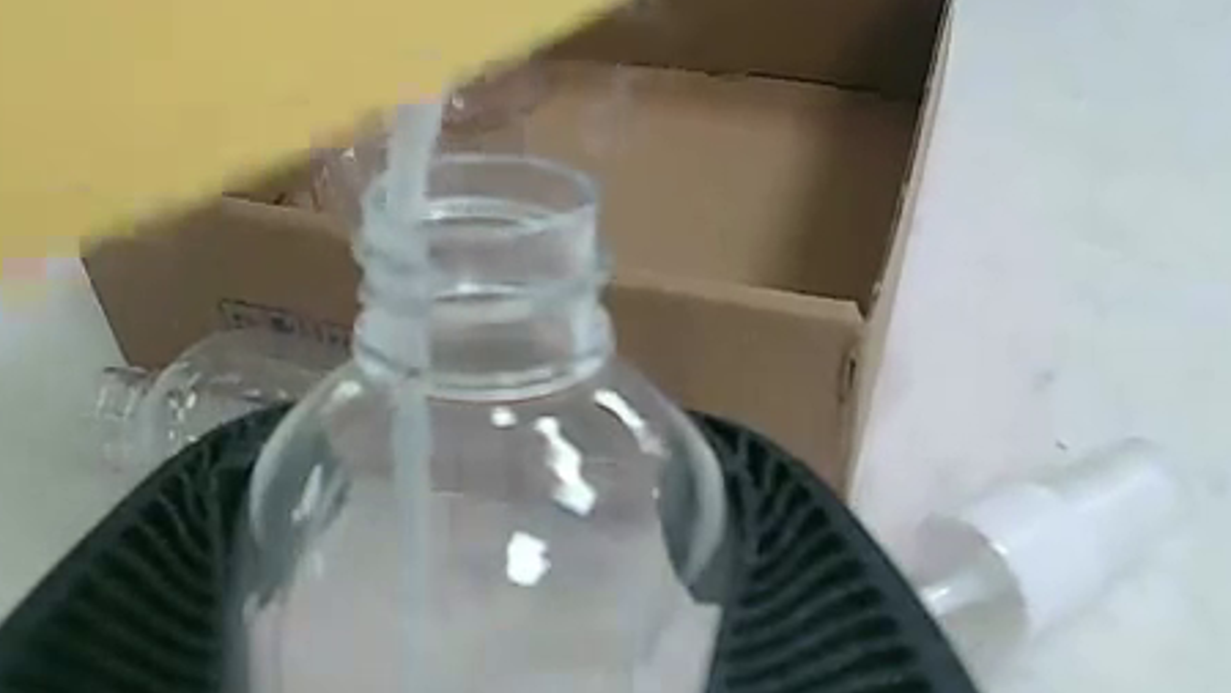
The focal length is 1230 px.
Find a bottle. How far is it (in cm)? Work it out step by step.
Position in the image: (459, 617)
Endpoints: (245, 523), (722, 523)
Apparent size = 722 - 245 = 477 px
Physical size ≈ 4.2 cm
Distance = focal length * physical size / apparent size = 1230 * 4.2 / 477 = 10.8 cm
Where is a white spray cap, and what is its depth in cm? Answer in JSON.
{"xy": [1067, 530], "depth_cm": 20.5}
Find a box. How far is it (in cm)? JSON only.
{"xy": [744, 110], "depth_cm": 32.4}
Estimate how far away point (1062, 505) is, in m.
0.209
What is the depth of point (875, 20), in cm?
31.5
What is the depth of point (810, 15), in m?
0.322
